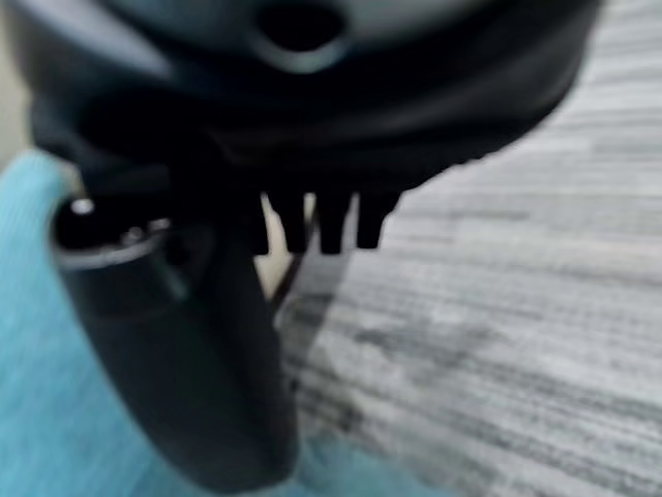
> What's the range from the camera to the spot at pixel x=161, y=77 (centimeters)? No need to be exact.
~4 cm
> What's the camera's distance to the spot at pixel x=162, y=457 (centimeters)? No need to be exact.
~8 cm
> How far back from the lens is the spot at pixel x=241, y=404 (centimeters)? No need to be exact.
~8 cm
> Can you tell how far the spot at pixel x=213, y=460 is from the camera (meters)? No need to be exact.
~0.08 m
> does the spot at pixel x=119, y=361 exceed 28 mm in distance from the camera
Yes
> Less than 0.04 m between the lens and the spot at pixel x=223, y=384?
No
